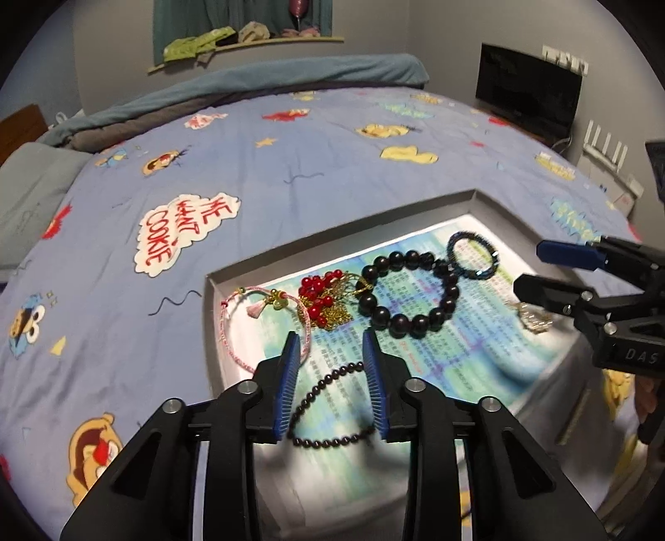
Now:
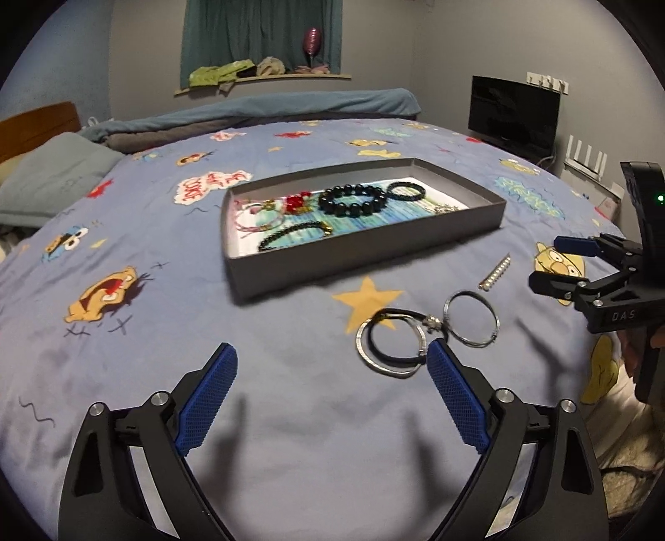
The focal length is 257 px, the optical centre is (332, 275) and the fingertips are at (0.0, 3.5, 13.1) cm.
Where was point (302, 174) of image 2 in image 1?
[322, 236]
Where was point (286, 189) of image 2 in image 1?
[298, 260]
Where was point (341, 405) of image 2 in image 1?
out of view
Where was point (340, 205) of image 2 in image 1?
[399, 318]
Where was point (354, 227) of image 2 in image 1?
[424, 368]
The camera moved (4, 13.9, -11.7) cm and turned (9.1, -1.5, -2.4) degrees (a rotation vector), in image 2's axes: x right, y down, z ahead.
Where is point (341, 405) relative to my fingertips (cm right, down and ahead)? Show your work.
Match in image 1: out of view, so can't triangulate
Depth ≈ 13.5 cm
Right of the camera ≈ 0.5 cm
Down from the camera ≈ 7.5 cm
From the fingertips = (right, down, depth) - fingertips = (0.5, 7.5, 13.5) - (0.0, 3.5, 13.1) = (0.5, 4.0, 0.4) cm
Between the fingers? no
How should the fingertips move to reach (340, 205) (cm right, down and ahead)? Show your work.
Match in image 1: (399, 318)
Lens distortion: small
With the camera's turn undone = (399, 318) rotated by (-9.1, 1.5, 2.4) degrees = (406, 365)
Disparity in y = 365 - 205 = 160 px
Pixels from centre = 365 - 275 = 90 px
Depth = (focal length × move down - pixels from centre × move ahead) / disparity = (257 × 13.9 - 90 × (-11.7)) / 160 = (3572.3 - (-1053)) / 160 = 4625.3 / 160 = 28.9 cm
Right of the camera = (x - centre x) × depth / focal length = (340 - 332) × 28.9 / 257 = 0.9 cm
Down from the camera = (y - centre y) × depth / focal length = (205 - 275) × 28.9 / 257 = -7.9 cm
From the fingertips = (right, down, depth) - fingertips = (0.9, -7.9, 28.9) - (0.0, 3.5, 13.1) = (0.9, -11.4, 15.8) cm
Between the fingers? no
